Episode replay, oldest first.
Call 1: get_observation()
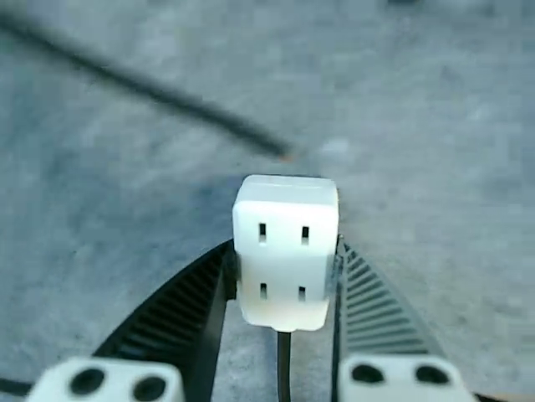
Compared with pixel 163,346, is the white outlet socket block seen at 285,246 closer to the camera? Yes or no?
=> No
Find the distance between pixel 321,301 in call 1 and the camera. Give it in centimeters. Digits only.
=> 14.0
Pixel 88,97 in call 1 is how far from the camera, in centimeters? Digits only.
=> 13.3
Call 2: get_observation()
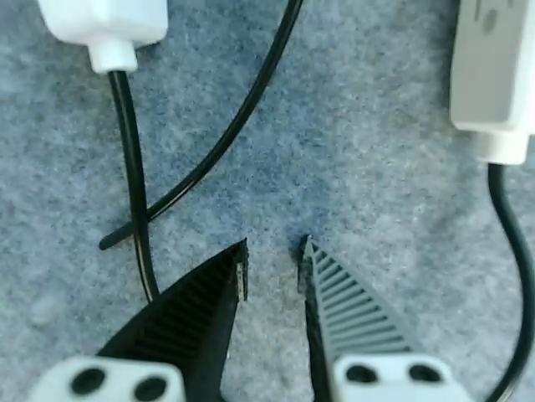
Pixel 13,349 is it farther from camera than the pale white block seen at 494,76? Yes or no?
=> Yes
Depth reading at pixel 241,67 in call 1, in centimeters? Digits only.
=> 12.5
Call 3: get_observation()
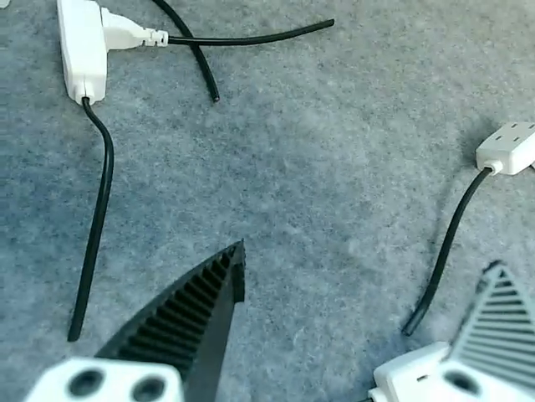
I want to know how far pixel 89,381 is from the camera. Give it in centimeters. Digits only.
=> 7.4
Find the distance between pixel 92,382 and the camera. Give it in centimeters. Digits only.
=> 7.4
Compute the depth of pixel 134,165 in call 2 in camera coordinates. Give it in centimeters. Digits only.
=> 13.0
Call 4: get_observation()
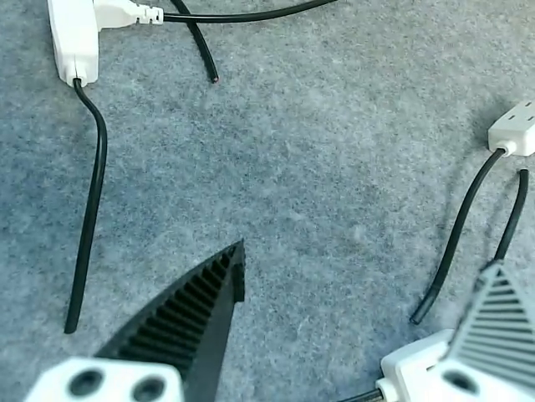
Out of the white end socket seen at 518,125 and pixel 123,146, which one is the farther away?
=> pixel 123,146
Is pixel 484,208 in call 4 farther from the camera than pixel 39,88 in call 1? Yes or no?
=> Yes
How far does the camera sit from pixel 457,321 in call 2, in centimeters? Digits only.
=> 15.4
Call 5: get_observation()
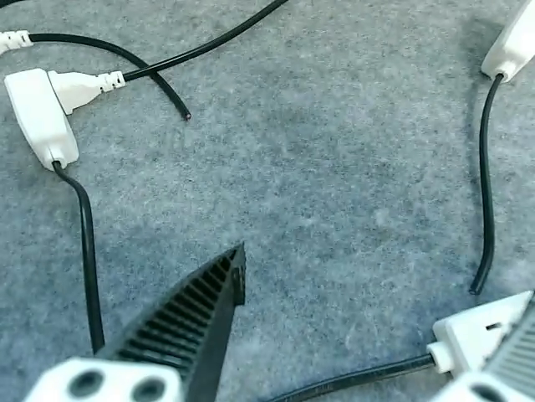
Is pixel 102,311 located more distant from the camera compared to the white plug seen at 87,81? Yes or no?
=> No
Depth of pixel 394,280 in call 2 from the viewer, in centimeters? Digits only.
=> 15.3
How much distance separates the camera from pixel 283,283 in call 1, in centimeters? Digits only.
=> 13.7
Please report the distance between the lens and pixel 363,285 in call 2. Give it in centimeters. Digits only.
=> 10.2
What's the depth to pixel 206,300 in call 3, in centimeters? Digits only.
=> 10.4
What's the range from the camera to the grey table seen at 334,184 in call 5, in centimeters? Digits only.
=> 24.8
